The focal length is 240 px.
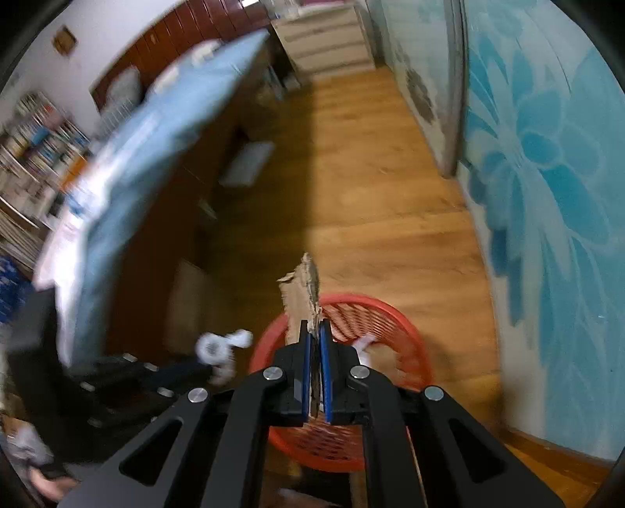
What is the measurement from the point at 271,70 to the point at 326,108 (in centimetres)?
47.6

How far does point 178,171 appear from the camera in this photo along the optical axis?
418 millimetres

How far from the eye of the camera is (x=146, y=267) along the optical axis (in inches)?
13.77

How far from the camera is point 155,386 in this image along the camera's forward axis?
5.19 inches

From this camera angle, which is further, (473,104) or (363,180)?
(363,180)

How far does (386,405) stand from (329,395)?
0.75 inches

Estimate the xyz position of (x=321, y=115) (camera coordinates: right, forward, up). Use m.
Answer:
(0.043, 1.000, 0.736)

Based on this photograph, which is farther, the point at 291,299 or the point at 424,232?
the point at 424,232

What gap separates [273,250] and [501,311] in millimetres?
656

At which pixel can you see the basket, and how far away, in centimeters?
(391, 313), 31.8 centimeters

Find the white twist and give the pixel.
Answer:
[221, 346]

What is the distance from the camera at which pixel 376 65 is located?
1.127 m

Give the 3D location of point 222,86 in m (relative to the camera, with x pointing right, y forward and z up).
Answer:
(-0.260, 0.516, 0.521)

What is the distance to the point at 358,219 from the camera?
0.692 metres

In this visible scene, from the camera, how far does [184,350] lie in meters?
0.666

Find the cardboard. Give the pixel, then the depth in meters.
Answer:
(303, 289), 0.146 meters

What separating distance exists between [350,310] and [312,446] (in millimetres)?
240

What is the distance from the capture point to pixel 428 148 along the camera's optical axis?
2.373 feet

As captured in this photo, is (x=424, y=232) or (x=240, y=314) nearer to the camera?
(x=424, y=232)

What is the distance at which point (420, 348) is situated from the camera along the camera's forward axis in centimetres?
28.7
